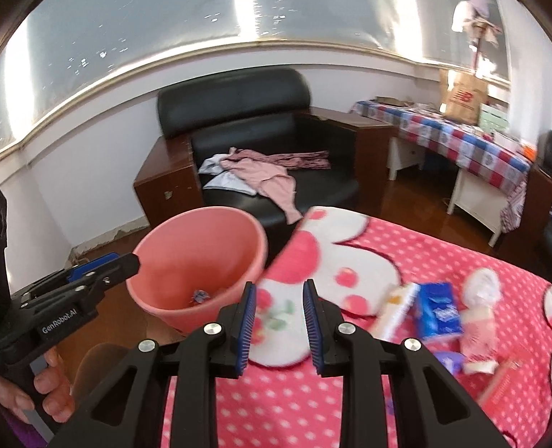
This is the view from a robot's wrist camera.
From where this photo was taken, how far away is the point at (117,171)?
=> 1063 mm
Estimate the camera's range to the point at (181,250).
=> 396 mm
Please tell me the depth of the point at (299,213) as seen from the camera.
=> 694 mm
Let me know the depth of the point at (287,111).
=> 1052 mm
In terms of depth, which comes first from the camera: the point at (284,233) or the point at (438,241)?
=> The point at (438,241)
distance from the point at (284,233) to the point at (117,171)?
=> 1107 mm
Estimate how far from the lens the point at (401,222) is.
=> 1080 mm
